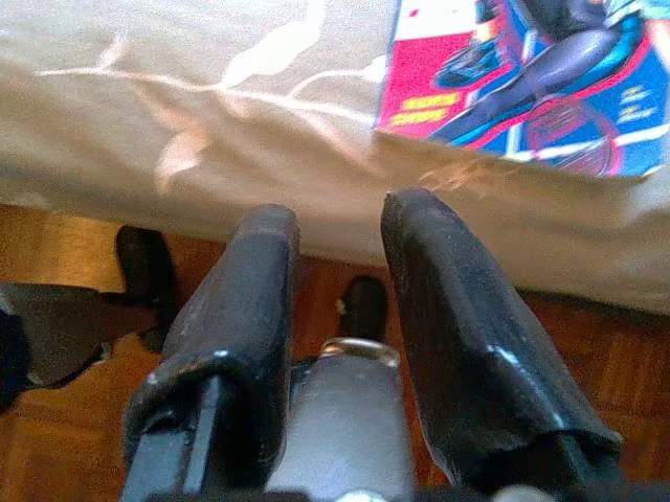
- Estimate the extra distance from the camera to point (88, 429) compared with the comic book at (522, 84). Give it in millimetres.
- ~519 mm
- what is distance between the comic book at (522, 84) and point (335, 172)
Give it in millimetres.
- ~114 mm
- Of the two, point (645, 357) and point (335, 172), which one is farther back?
- point (645, 357)
